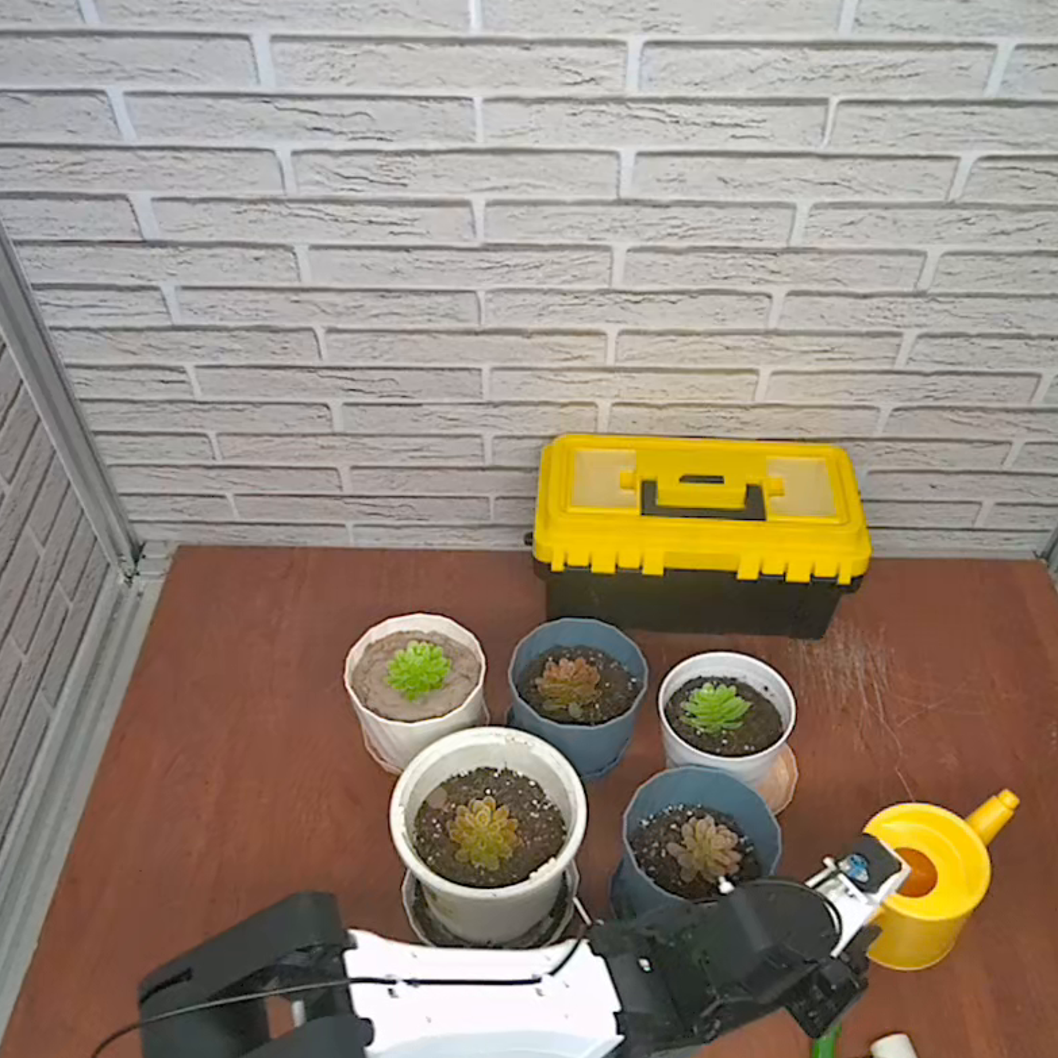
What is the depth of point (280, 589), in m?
1.186
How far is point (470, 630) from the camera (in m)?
0.982
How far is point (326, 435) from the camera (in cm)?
113.7
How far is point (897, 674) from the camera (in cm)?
111.4
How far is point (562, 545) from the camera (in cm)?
102.6
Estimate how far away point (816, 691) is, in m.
1.098
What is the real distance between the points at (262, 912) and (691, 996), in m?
0.275
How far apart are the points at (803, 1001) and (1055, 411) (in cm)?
77.5
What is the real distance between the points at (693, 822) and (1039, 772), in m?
0.417
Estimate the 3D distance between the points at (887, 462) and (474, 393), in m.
0.490
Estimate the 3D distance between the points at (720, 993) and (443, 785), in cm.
38.3
